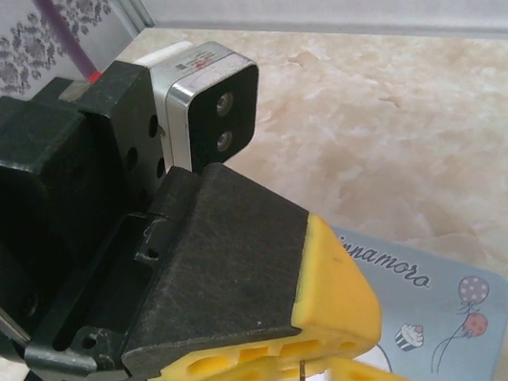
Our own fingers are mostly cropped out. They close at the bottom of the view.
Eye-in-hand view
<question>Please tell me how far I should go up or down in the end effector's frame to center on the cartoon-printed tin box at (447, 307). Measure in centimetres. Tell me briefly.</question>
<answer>Go 5.4 centimeters down.</answer>
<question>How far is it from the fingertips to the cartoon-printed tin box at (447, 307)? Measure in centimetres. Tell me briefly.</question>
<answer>Estimated at 13.7 centimeters.</answer>
